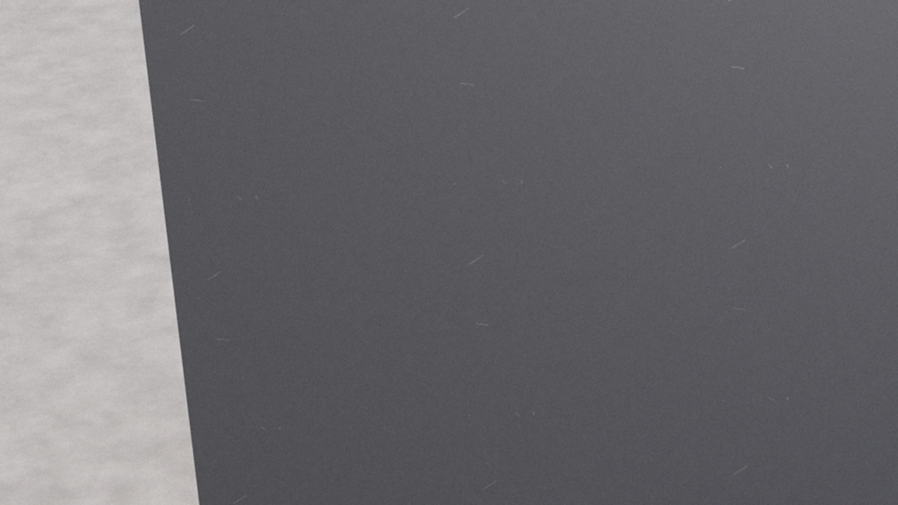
Input: The spot at <786, 390> closer than 300 mm to the lens? Write 1 for yes and 0 for no.
Output: 0
Input: How far away does the spot at <193, 501> sit from the point where this was shot?
Output: about 2834 mm
Input: What is the direct line distance between the spot at <541, 385> and the spot at <786, 390>?
Output: about 76 mm
Input: Measure the spot at <665, 229> to the spot at <193, 501>, straight line.
Output: about 2145 mm
Input: What's the distance from my viewpoint to the spot at <62, 27>?
Output: about 4280 mm
Input: farther from camera: the spot at <21, 181> or the spot at <665, 229>?
Output: the spot at <21, 181>
Input: Quick check: how far is the spot at <62, 27> from the spot at <21, 181>?
Output: about 654 mm
Input: Guess how far the spot at <840, 5> is from the lens.
Output: about 710 mm
